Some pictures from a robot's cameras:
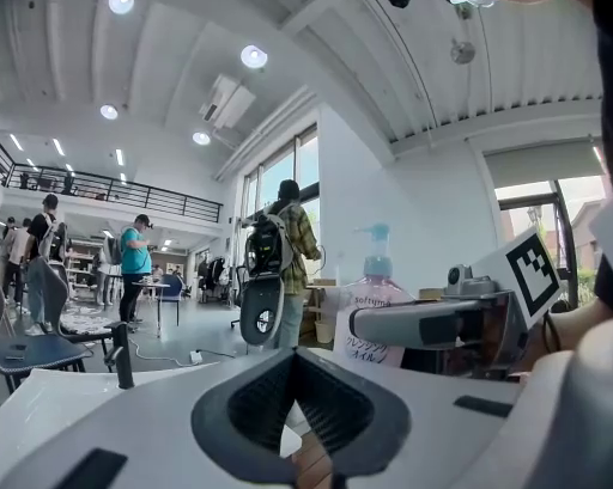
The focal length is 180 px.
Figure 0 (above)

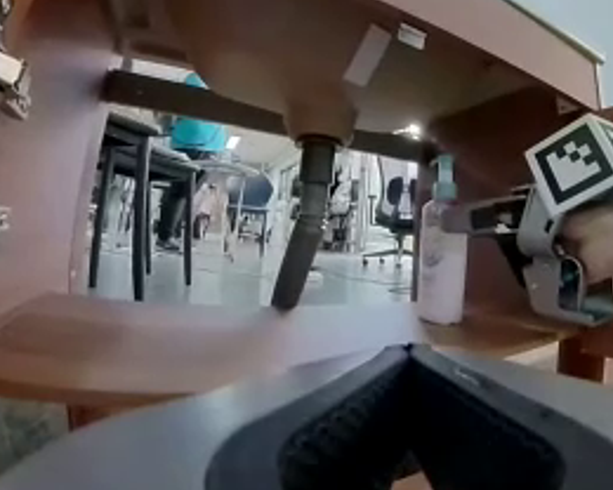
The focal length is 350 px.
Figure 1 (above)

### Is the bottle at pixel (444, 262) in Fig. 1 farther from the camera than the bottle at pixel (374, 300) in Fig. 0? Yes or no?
Yes

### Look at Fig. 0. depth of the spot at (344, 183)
2.70 m

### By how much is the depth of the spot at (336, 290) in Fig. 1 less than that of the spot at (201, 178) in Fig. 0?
3.83 m

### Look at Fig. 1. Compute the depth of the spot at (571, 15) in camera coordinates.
1.87 m

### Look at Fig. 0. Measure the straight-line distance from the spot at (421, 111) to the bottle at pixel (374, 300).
2.43 m

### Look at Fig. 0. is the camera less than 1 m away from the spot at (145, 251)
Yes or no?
No

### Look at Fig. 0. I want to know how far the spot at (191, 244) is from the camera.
5.78 m

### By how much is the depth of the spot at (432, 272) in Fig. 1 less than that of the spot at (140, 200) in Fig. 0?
3.57 m

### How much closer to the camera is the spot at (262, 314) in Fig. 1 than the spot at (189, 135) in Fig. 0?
4.19 m

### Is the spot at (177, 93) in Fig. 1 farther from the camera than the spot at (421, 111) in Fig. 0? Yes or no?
No

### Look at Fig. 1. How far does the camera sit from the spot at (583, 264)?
0.23 m

